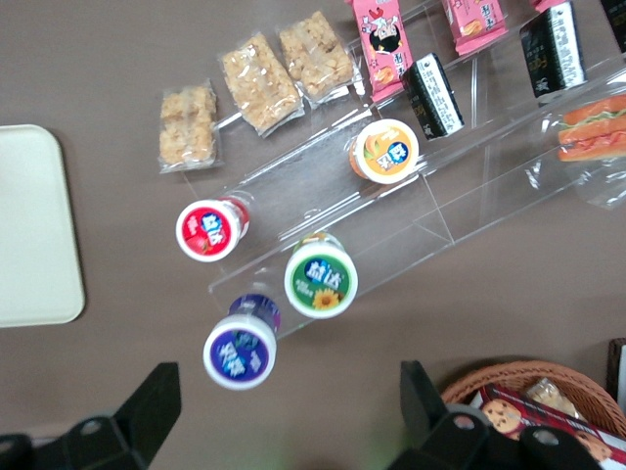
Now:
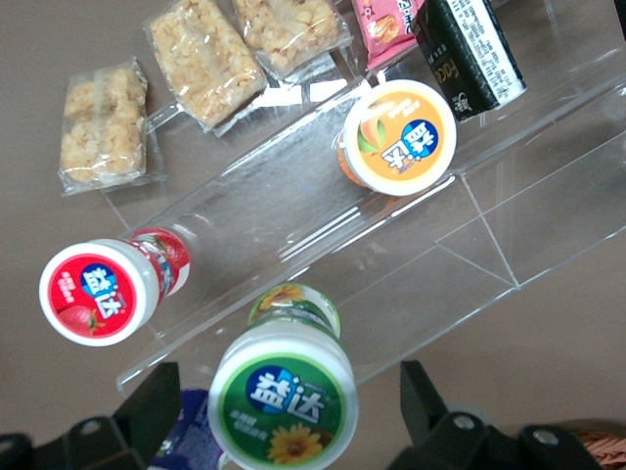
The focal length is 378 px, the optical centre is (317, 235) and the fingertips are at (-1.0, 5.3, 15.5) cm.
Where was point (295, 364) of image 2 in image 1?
[328, 258]
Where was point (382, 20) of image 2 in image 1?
[383, 69]
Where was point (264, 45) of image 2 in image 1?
[303, 79]
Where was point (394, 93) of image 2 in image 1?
[385, 126]
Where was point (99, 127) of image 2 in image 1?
[187, 128]
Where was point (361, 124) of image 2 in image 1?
[366, 142]
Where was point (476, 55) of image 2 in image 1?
[435, 104]
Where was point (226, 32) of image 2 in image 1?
[277, 68]
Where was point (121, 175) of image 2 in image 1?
[200, 161]
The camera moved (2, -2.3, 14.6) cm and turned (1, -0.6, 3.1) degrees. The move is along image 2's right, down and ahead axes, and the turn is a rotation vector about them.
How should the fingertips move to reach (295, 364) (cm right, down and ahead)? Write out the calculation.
Same point in image 1: (328, 258)
Lens distortion: small
Corrected for the turn = (328, 258) rotated by (-1, 0.6, -3.1) degrees = (333, 264)
Shift in y = 264 - 364 = -100 px
Pixels from centre = 264 - 235 = 29 px
Depth = (focal length * move down - pixels from centre * move ahead) / shift = (378 * (-2.3) - 29 * 14.6) / (-100) = (-869.4 - 423.4) / (-100) = -1292.8 / (-100) = 12.9 cm
Right of the camera = (x - centre x) * depth / focal length = (295 - 317) * 12.9 / 378 = -0.8 cm
Down from the camera = (y - centre y) * depth / focal length = (364 - 235) * 12.9 / 378 = 4.4 cm
Offset = (right, down, depth) - fingertips = (-0.8, 4.4, 12.9) - (-1.0, 5.3, 15.5) = (0.2, -0.9, -2.6) cm
Between the fingers? maybe
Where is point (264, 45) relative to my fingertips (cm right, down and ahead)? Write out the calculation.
Same point in image 1: (303, 79)
Lens distortion: small
Corrected for the turn = (303, 79) rotated by (-1, 0.6, -3.1) degrees = (299, 88)
Shift in y = 88 - 45 = 43 px
Pixels from centre = 88 - 235 = -147 px
Depth = (focal length * move down - pixels from centre * move ahead) / shift = (378 * (-2.3) - (-147) * 14.6) / 43 = (-869.4 - (-2146.2)) / 43 = 1276.8 / 43 = 29.7 cm
Right of the camera = (x - centre x) * depth / focal length = (264 - 317) * 29.7 / 378 = -4.2 cm
Down from the camera = (y - centre y) * depth / focal length = (45 - 235) * 29.7 / 378 = -14.9 cm
Offset = (right, down, depth) - fingertips = (-4.2, -14.9, 29.7) - (-1.0, 5.3, 15.5) = (-3.2, -20.2, 14.2) cm
Between the fingers? no
